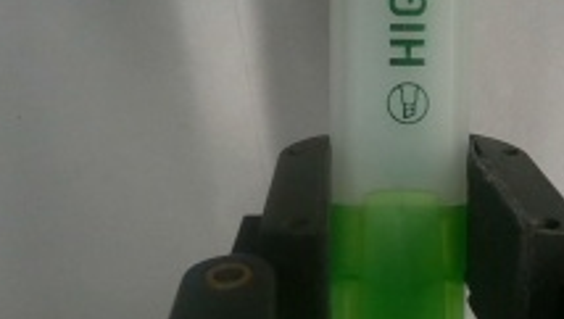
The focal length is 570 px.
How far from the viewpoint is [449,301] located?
81mm

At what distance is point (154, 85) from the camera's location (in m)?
0.149

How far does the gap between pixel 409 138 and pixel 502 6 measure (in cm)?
9.2

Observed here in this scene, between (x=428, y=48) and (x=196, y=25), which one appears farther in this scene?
(x=196, y=25)

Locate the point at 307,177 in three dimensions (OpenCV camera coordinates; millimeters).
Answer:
(4, 3, 86)

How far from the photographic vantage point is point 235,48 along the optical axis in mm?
151

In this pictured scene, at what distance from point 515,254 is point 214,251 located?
3.23 inches

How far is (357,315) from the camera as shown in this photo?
0.082 meters

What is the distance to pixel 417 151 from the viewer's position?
79mm

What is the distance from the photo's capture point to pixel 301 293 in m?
0.072

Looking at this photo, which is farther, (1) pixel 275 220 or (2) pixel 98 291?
(2) pixel 98 291

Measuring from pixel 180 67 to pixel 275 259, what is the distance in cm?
8.9

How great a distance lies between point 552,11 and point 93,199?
0.424 ft

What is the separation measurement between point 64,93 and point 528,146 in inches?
4.64

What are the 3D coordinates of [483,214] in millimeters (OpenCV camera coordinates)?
(29, 8, 78)

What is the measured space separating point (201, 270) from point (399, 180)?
0.097ft

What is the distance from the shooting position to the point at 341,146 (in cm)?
8.3

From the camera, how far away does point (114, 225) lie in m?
0.140

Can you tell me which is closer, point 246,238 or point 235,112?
point 246,238

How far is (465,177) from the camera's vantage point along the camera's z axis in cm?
8.3

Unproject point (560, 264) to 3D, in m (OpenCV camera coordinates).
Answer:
(0.034, 0.013, 0.067)
